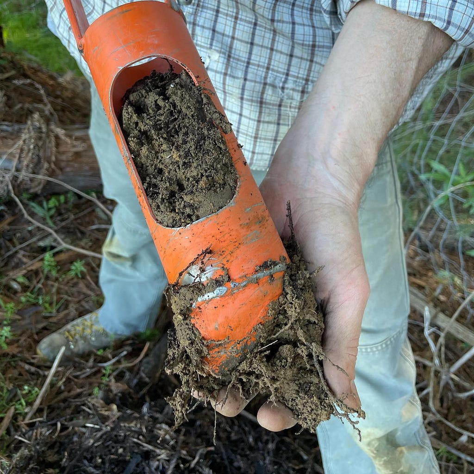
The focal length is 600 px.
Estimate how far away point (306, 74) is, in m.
0.88
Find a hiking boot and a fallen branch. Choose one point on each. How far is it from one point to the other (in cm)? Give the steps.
Hiking boot: at (77, 338), depth ≈ 121.5 cm
Fallen branch: at (48, 229), depth ≈ 128.8 cm
Gap across the image ≈ 23.8 cm
Depth gap = 128.8 - 121.5 = 7.3 cm
Distance = sqrt(gap across the image^2 + depth gap^2) = sqrt(23.8^2 + 7.3^2) = 24.9 cm
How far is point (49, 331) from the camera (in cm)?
124.0
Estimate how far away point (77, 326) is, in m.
1.23
